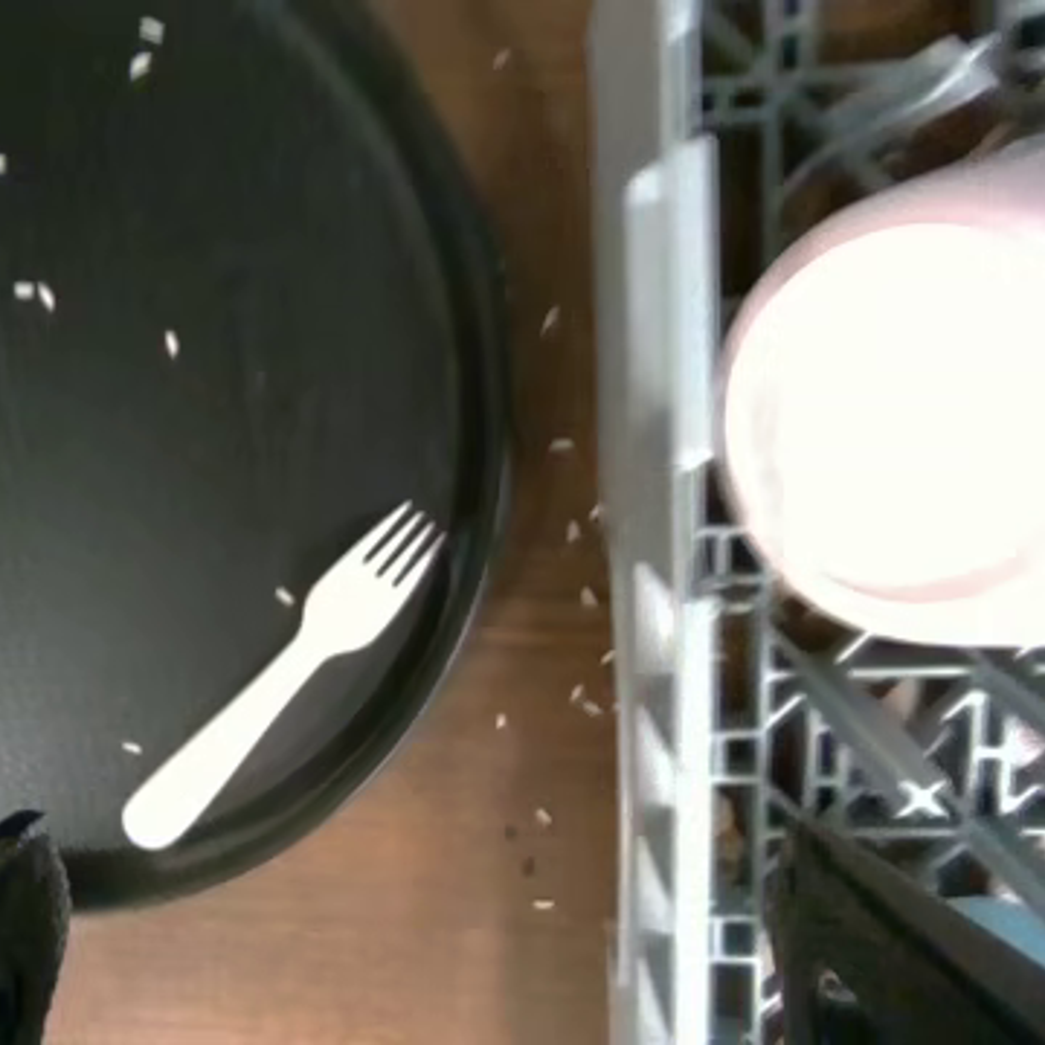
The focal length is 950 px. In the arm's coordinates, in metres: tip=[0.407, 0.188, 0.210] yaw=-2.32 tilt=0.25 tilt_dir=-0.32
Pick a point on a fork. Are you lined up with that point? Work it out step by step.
Fork: at (364, 590)
Going straight down, the gripper lands at: (478, 500)
Error right in the picture ≈ -0.037 m
Error up in the picture ≈ -0.031 m
Picture right, in the arm's axes = (cos(yaw), sin(yaw)) = (cos(-2.32), sin(-2.32)) = (-0.681, -0.732)
Picture up, in the arm's axes = (-sin(yaw), cos(yaw)) = (0.732, -0.681)
Move = error right × picture right + error up × picture up = -0.037 × (-0.681, -0.732) + (-0.031) × (0.732, -0.681) = (0.003, 0.048) m
Target = tip + move = (0.407, 0.188) + (0.003, 0.048) = (0.410, 0.236) m
Length of the move = √(0.003² + 0.048²) = 0.048 m
Lined up (within 0.02 m)? 0.048 ≥ 0.02, so no
